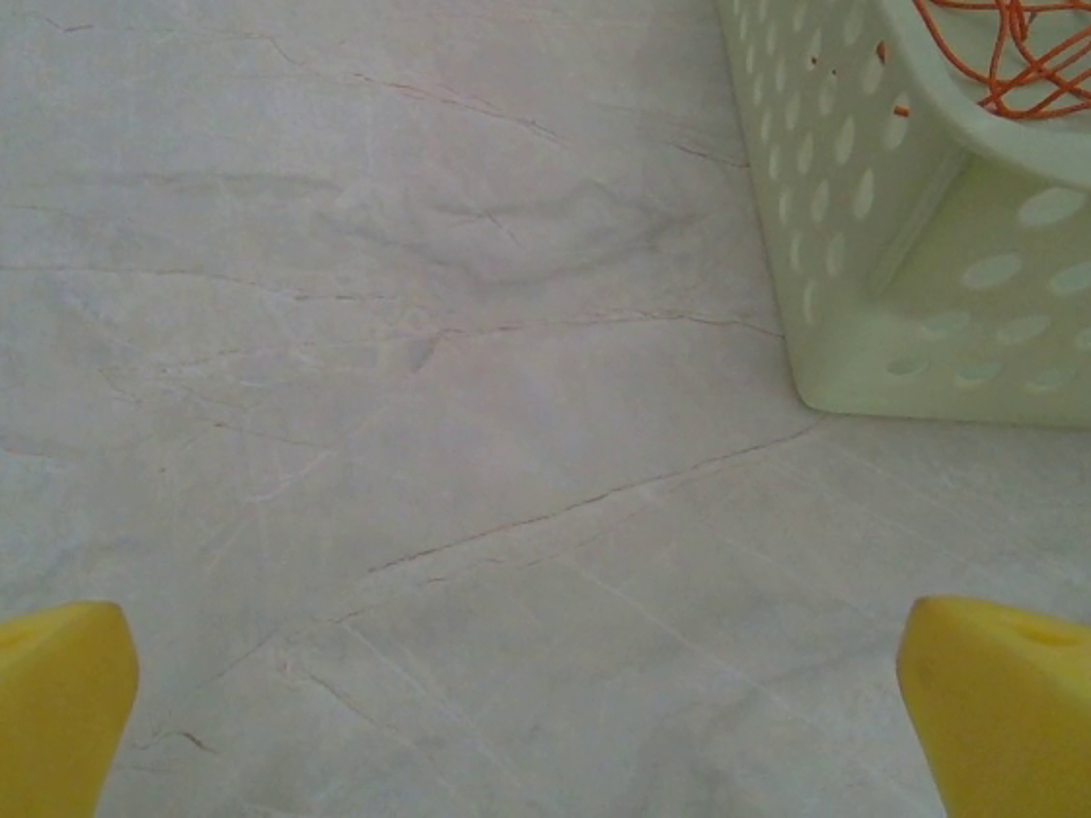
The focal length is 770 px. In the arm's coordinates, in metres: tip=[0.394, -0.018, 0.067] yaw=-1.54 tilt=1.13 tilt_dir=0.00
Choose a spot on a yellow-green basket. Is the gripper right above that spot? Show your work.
Yellow-green basket: at (832, 176)
Spot straight below the gripper: (499, 734)
Error right in the image ~ 0.063 m
Error up in the image ~ 0.088 m
Image right, in the arm's axes = (cos(yaw), sin(yaw)) = (cos(-1.54), sin(-1.54)) = (0.031, -1.000)
Image up, in the arm's axes = (-sin(yaw), cos(yaw)) = (1.000, 0.031)
Move = error right * image right + error up * image up = 0.063 * (0.031, -1.000) + 0.088 * (1.000, 0.031) = (0.090, -0.060) m
New position = tip + move = (0.394, -0.018) + (0.090, -0.060) = (0.484, -0.078) m
Length of the move = sqrt(0.090**2 + (-0.060)**2) = 0.108 m
Lined up (within 0.02 m)? 0.108 >= 0.02, so no
